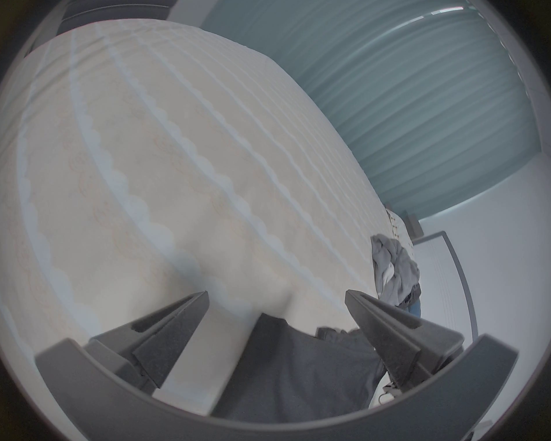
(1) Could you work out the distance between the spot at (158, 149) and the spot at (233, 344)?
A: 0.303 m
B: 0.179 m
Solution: B
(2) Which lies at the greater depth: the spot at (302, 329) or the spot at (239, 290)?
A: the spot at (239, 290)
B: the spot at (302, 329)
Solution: B
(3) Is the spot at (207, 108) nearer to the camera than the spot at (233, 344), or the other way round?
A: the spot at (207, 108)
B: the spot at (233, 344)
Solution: B
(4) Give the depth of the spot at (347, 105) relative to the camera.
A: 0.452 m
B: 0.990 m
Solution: B
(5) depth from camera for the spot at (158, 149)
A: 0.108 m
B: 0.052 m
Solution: A
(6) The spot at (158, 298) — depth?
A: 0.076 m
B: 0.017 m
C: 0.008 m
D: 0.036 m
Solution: A
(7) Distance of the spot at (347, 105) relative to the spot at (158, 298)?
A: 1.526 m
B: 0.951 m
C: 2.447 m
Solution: A
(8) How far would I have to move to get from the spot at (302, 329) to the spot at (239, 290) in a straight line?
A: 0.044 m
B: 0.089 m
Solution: B
